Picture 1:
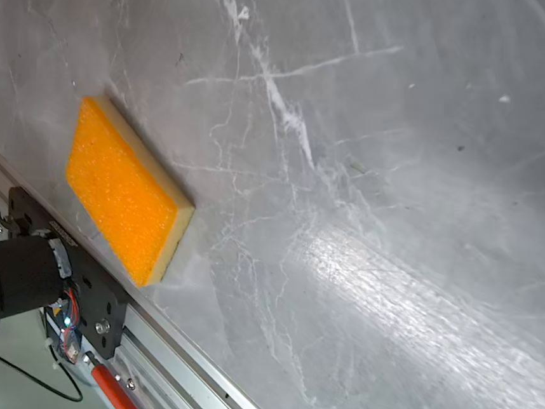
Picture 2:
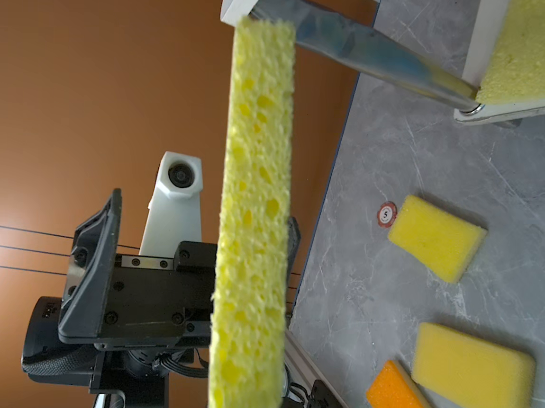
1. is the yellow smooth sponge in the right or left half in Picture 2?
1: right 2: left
1
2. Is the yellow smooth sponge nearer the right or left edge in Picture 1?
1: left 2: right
1
